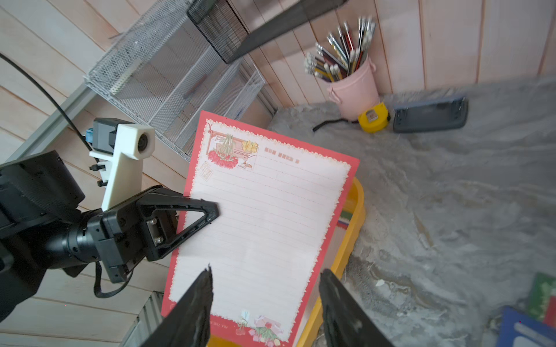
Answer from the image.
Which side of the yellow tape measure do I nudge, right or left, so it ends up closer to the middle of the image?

right

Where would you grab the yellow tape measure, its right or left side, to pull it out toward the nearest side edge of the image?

right

